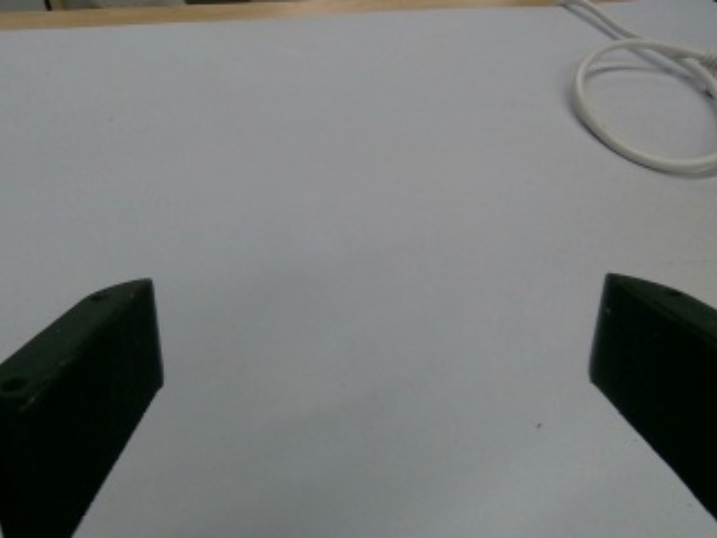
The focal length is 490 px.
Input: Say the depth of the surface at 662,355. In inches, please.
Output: approx. 3.2 in
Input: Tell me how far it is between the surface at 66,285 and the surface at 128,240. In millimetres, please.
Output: approx. 33 mm
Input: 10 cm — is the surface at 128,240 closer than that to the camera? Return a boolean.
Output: false
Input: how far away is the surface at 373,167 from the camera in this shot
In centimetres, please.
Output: approx. 27.0 cm
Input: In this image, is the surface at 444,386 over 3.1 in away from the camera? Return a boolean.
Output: true
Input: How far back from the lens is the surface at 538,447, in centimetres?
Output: approx. 16.9 cm
